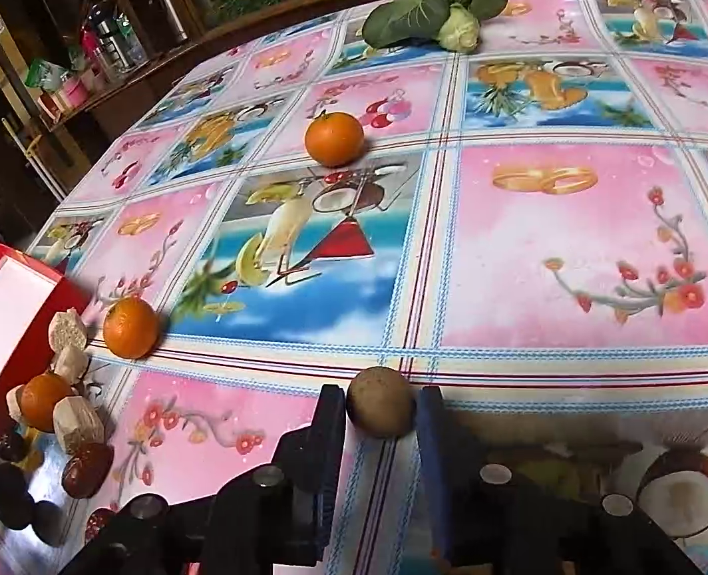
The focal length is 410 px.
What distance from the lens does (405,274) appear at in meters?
0.170

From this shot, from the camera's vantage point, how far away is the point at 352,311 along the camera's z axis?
16.7cm

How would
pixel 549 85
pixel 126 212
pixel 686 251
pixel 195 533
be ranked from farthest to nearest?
pixel 126 212
pixel 549 85
pixel 686 251
pixel 195 533

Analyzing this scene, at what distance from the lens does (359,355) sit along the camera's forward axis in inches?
6.02

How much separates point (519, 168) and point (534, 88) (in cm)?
10.5

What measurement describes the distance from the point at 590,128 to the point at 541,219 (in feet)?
0.300

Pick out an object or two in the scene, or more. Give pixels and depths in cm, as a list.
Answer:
- small brown round fruit (380,401): 11.9 cm

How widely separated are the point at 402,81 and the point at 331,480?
1.023 feet

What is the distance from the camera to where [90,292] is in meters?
0.257

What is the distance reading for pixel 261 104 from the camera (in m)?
0.372

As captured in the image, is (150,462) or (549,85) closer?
(150,462)

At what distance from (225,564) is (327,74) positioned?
0.407 metres

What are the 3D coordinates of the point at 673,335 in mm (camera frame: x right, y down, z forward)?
(114, 17, 113)

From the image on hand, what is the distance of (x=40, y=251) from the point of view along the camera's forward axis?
34.4 cm

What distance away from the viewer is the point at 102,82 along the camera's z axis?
4.717 ft

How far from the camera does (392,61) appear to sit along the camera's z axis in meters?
0.345

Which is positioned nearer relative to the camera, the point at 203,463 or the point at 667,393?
the point at 667,393

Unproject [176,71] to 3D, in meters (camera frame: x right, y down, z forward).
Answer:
(-0.660, -0.787, 1.252)
